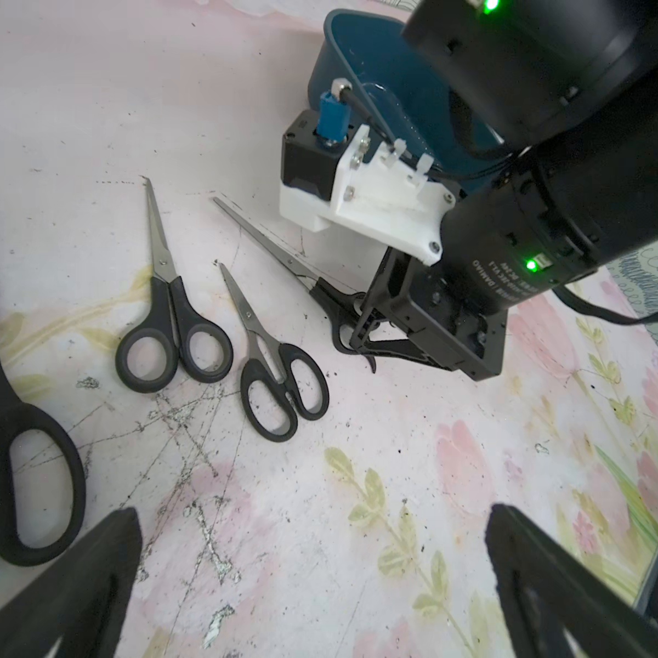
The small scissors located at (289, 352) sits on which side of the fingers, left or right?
Left.

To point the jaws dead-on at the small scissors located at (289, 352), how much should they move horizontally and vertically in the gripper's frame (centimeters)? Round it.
Left: 2 cm, then down: 4 cm.

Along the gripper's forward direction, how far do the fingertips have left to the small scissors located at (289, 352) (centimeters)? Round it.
Approx. 15 cm.

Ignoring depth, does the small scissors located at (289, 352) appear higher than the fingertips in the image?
Yes.

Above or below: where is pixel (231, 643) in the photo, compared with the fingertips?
Below.

